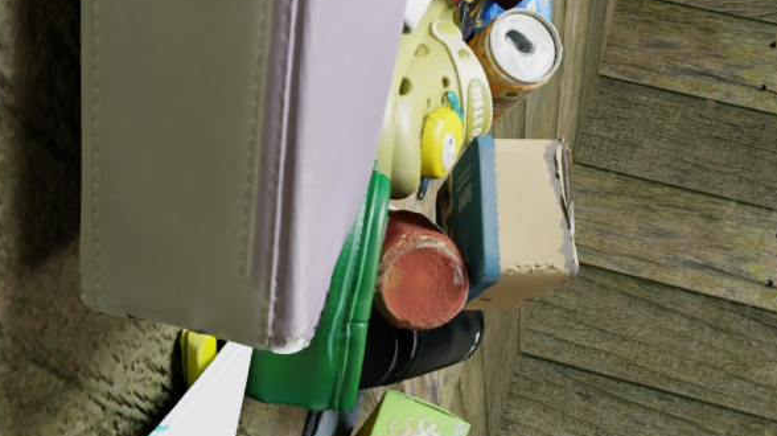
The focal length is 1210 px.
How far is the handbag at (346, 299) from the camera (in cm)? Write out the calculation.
Edges: (376, 170), (338, 412)
Physical size across the line of sight ~ 12.8 cm
Size in the image = sqrt((376 - 338)**2 + (412 - 170)**2) = 245 px
Depth = focal length * physical size / size in the image = 1210 * 12.8 / 245 = 63.2 cm
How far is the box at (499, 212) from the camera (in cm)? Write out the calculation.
Edges: (507, 138), (507, 308)
Physical size across the line of sight ~ 10.4 cm
Size in the image = 308 - 138 = 170 px
Depth = focal length * physical size / size in the image = 1210 * 10.4 / 170 = 74.0 cm
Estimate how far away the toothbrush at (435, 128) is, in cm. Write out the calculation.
Edges: (451, 22), (438, 179)
Physical size across the line of sight ~ 14.0 cm
Size in the image = sqrt((451 - 438)**2 + (179 - 22)**2) = 158 px
Depth = focal length * physical size / size in the image = 1210 * 14.0 / 158 = 107.2 cm
